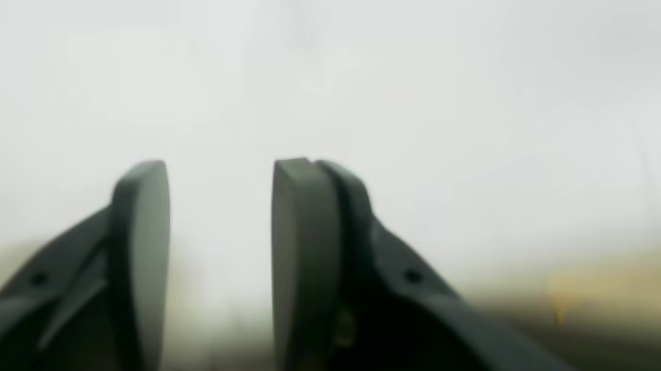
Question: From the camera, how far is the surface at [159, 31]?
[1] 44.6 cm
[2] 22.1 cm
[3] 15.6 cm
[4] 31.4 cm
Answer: [3] 15.6 cm

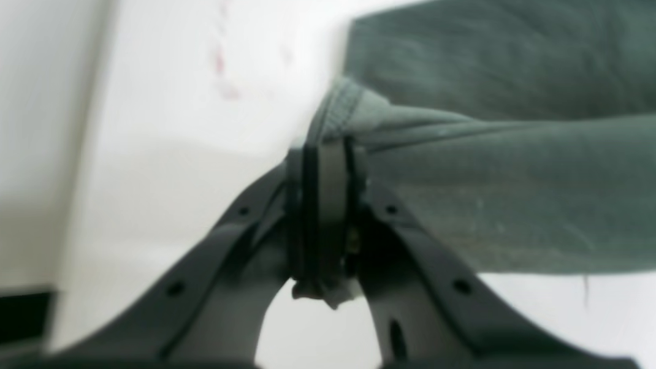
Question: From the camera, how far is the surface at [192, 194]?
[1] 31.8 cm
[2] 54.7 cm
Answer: [1] 31.8 cm

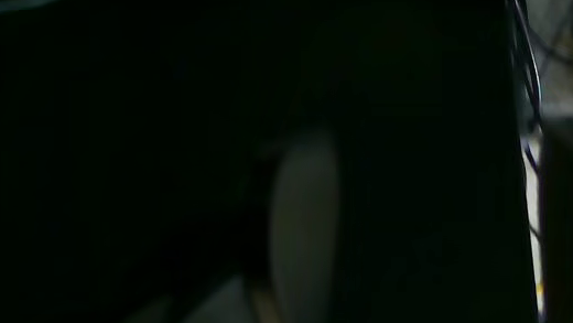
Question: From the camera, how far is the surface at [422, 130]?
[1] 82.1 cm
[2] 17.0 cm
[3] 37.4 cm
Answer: [3] 37.4 cm

